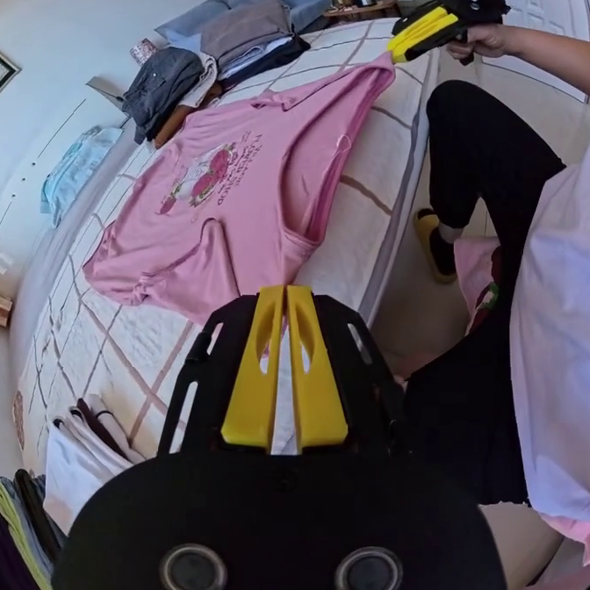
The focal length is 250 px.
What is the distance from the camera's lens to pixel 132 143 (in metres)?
0.94

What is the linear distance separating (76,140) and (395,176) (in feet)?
8.06

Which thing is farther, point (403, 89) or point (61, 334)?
point (61, 334)

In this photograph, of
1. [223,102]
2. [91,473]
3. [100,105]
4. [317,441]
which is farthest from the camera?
[100,105]

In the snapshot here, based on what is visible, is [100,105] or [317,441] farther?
[100,105]

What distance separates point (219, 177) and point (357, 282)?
31.6 cm

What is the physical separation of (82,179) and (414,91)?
1987mm

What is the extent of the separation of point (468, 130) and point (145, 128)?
0.93 meters

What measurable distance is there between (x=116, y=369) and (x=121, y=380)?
32 mm

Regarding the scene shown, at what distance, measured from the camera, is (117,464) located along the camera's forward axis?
223 mm

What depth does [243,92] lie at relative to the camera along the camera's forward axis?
58.8 cm

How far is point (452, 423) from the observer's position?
248mm

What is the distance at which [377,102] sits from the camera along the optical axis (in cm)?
36.5

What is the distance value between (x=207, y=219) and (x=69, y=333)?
0.53 meters

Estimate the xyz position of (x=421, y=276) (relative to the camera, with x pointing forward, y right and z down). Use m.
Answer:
(0.838, 0.465, -0.067)

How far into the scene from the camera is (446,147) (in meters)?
0.43

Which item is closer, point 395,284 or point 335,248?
point 335,248

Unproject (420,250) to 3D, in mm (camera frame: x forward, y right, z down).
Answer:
(869, 480, -166)

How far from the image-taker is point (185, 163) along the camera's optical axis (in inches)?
20.44

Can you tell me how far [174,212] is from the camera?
0.45 metres

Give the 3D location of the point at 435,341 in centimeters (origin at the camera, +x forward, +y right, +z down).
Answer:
(75.2, 47.4, 15.4)

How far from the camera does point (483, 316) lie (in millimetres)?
373

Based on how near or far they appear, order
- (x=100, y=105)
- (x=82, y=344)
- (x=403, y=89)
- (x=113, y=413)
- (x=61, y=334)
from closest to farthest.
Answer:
1. (x=113, y=413)
2. (x=403, y=89)
3. (x=82, y=344)
4. (x=61, y=334)
5. (x=100, y=105)
